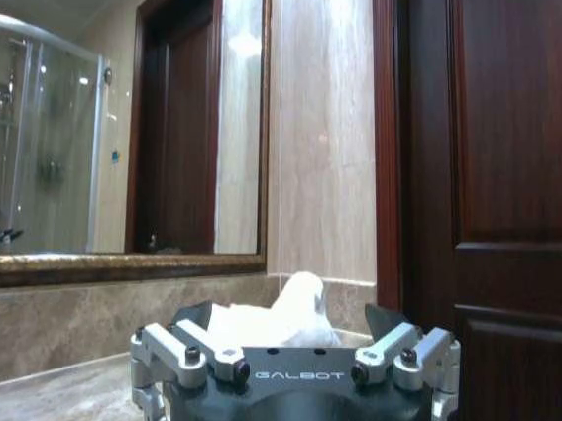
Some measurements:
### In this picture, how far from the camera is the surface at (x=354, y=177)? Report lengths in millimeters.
The camera is separated from the surface at (x=354, y=177) by 1048 millimeters.

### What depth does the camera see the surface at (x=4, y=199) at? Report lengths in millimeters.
The distance from the camera to the surface at (x=4, y=199) is 1887 millimeters.

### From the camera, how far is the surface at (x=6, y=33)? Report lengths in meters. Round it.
The camera sees the surface at (x=6, y=33) at a depth of 1.90 meters.

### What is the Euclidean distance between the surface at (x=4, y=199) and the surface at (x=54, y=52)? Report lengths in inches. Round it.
In the real scene, the surface at (x=4, y=199) and the surface at (x=54, y=52) are separated by 30 inches, point to point.

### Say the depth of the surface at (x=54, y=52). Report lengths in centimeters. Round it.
From where the picture was taken, the surface at (x=54, y=52) is about 205 centimeters away.

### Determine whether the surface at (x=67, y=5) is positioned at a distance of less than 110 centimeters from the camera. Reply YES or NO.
NO

